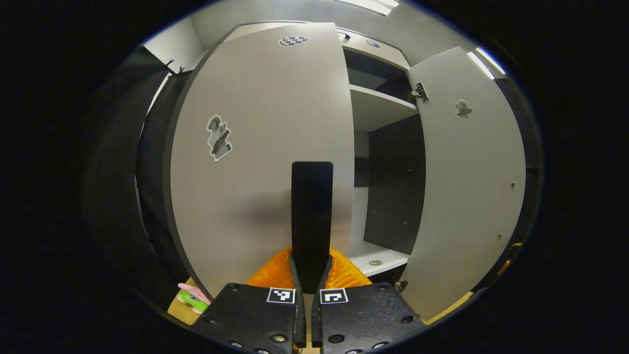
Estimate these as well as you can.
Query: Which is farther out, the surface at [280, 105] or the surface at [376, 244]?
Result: The surface at [376, 244].
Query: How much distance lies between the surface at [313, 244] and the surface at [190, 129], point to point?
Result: 0.206m.
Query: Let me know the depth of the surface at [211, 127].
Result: 0.152m.
